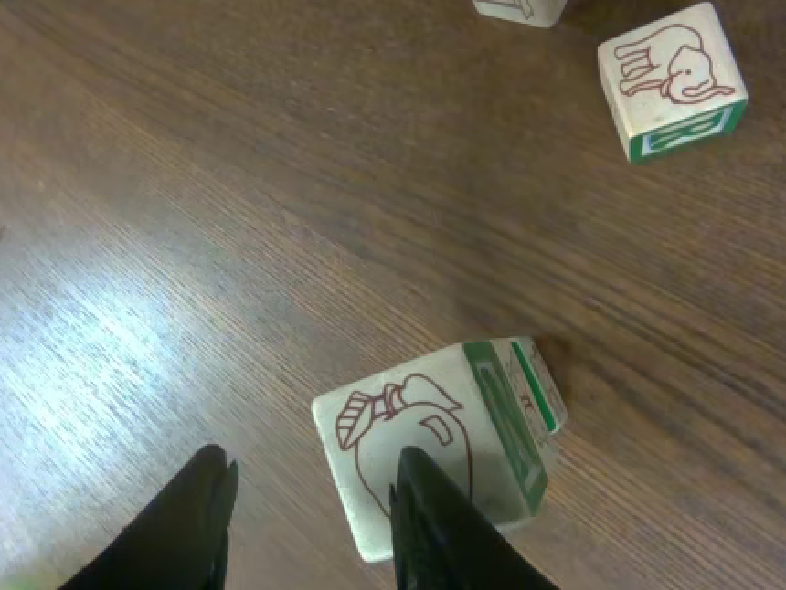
Input: how much do i slide the jaws over and up or down so they're lined up on the light-wood block located at (467, 404)
Measure in inches.
Output: 1.0 inches right; 0.4 inches up
Input: What is the current distance between the fingertips and the elephant cube located at (673, 86)? Measure in inches.
Output: Approximately 5.9 inches
Input: How far ahead of the fingertips, in the direction they point, is the light-wood block located at (467, 404)? Measure in inches.
Output: Approximately 0.2 inches
